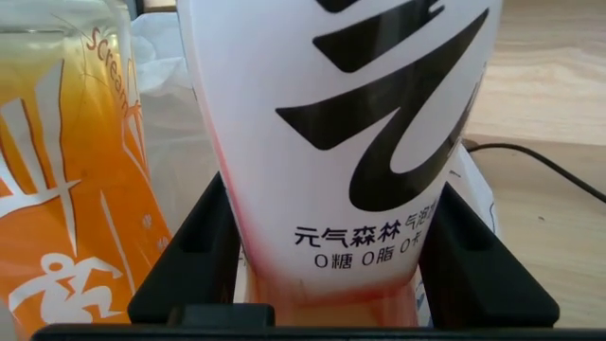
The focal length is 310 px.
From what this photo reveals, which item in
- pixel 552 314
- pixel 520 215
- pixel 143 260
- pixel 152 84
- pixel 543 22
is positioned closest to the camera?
pixel 552 314

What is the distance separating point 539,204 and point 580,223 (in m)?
0.024

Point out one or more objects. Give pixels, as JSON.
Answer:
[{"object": "bottle", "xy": [359, 141]}]

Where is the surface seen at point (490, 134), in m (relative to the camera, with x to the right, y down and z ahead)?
(0.207, -0.038, 0.342)

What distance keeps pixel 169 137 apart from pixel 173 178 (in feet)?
0.097

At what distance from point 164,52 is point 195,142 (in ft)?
0.177

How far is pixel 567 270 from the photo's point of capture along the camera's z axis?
0.165 meters

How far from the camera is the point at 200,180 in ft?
0.691

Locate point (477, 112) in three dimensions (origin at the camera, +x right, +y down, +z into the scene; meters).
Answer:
(0.192, -0.062, 0.341)

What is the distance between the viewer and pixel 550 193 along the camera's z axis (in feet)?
0.744

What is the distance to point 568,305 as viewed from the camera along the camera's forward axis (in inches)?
5.82

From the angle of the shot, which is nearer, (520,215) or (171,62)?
(171,62)

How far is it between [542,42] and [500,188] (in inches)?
6.40

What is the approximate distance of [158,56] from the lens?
0.159 meters

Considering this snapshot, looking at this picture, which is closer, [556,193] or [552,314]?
[552,314]

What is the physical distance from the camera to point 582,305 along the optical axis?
0.148m

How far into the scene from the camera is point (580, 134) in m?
0.312

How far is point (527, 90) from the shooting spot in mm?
314
